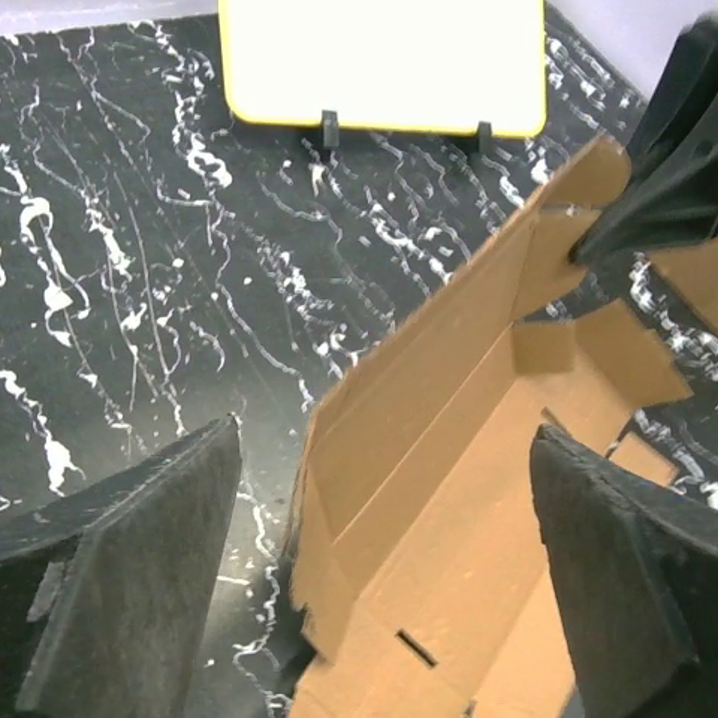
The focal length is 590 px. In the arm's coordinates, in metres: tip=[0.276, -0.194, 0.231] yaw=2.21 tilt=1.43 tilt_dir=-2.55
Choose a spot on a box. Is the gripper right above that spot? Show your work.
Box: pixel (424, 590)
Where the gripper would land: (303, 543)
Offset right in the image ≈ 0.087 m
Offset up in the image ≈ 0.003 m
Image right, in the arm's axes = (cos(yaw), sin(yaw)) = (cos(2.21), sin(2.21)) = (-0.597, 0.803)
Image up, in the arm's axes = (-sin(yaw), cos(yaw)) = (-0.803, -0.597)
Move = offset right × image right + offset up × image up = 0.087 × (-0.597, 0.803) + 0.003 × (-0.803, -0.597) = (-0.054, 0.068) m
New position = tip + move = (0.276, -0.194) + (-0.054, 0.068) = (0.222, -0.126) m
Distance to move = √((-0.054)² + 0.068²) = 0.087 m
Lined up (within 0.02 m)? 0.087 ≥ 0.02, so no
